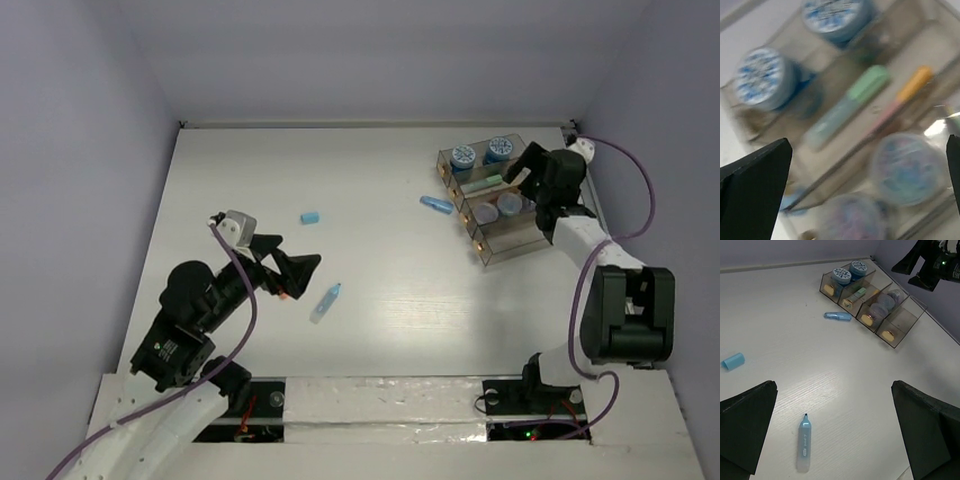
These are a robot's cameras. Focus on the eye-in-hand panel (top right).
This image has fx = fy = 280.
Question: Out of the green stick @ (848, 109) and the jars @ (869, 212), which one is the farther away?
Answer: The green stick.

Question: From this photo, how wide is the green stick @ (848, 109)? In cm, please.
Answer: 2.2 cm.

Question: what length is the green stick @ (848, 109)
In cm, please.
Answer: 11.7 cm.

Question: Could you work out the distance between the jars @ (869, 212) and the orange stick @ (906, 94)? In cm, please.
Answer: 11.2 cm.

